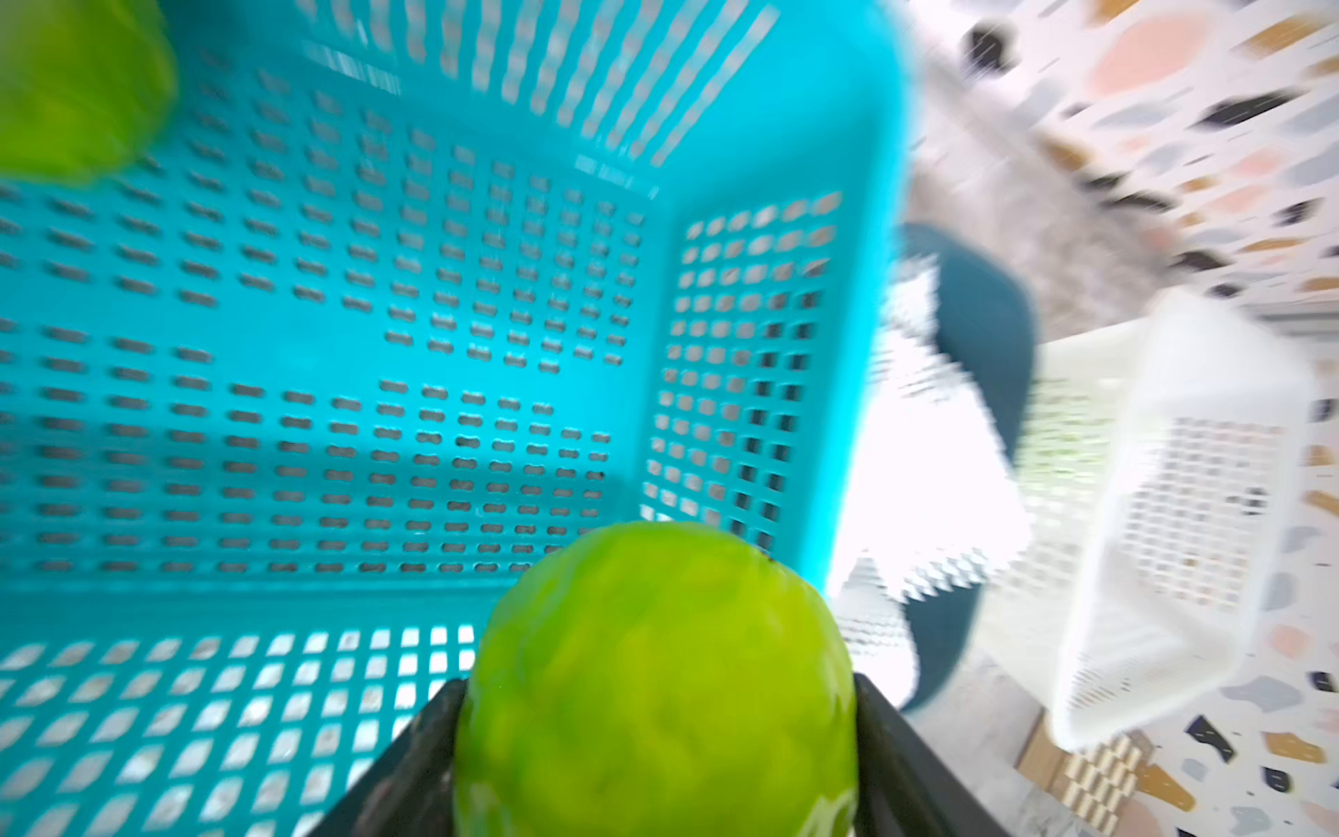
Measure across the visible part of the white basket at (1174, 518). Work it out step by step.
Real span ≈ 26.0 cm
Edges: (1096, 742), (1197, 297)
Apparent span = √((1197 − 1096)² + (742 − 297)²) = 456 px
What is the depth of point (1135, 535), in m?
0.475
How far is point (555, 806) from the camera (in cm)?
6.1
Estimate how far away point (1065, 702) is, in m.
0.270
